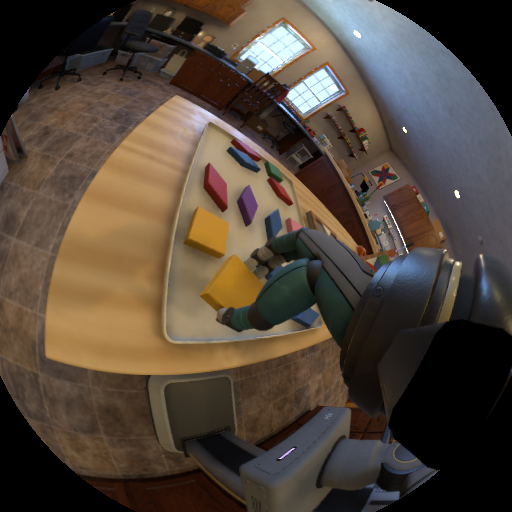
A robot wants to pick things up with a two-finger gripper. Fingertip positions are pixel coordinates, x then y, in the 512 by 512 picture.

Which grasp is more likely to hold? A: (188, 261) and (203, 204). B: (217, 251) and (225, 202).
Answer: A

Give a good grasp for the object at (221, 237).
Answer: [[181, 222], [228, 245]]

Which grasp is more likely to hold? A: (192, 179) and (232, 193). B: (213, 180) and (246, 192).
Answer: A

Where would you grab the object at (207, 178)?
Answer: [[192, 181], [231, 193]]

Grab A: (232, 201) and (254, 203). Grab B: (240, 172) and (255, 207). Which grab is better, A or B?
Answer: A

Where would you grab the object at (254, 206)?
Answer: [[239, 183], [255, 222]]

